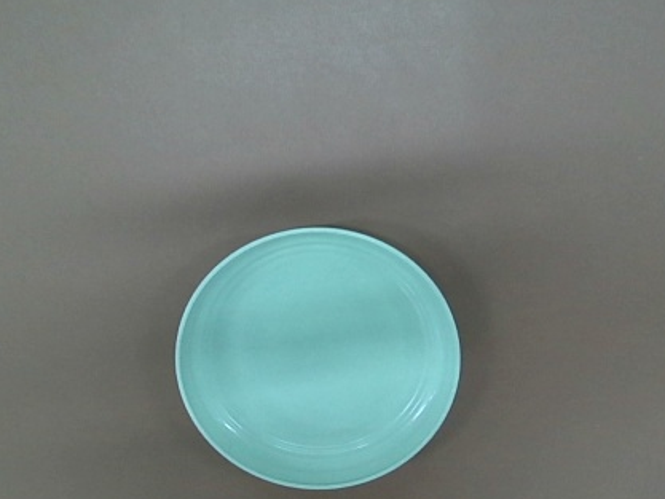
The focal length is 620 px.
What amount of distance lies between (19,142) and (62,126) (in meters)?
0.031

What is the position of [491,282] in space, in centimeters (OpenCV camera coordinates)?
(11.3, 2.4, 43.7)

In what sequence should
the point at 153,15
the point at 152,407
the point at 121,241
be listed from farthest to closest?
the point at 152,407, the point at 121,241, the point at 153,15

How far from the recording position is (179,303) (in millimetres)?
439

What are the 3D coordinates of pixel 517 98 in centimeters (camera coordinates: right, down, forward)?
(12.1, -9.8, 41.0)

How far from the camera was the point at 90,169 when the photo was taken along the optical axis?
41.8 cm

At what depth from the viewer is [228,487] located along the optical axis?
0.472 m

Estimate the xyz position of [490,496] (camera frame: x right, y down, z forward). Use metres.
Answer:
(0.126, 0.197, 0.476)

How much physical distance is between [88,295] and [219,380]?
4.34 inches

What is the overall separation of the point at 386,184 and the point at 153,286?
0.178 meters

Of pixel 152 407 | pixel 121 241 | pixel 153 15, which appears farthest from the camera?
pixel 152 407

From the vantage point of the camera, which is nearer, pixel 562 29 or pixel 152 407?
pixel 562 29

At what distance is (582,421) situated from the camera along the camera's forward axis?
46.1cm

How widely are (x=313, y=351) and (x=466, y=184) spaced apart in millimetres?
159

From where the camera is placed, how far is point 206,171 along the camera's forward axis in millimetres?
419

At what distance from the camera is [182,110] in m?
0.410

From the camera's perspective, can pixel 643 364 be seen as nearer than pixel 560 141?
No

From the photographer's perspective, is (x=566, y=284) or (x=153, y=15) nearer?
(x=153, y=15)

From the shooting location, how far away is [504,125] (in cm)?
41.4

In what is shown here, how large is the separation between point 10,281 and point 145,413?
0.443ft

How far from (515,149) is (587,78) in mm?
62

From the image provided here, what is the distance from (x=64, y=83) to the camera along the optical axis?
0.406 m

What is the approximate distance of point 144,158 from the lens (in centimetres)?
41.7
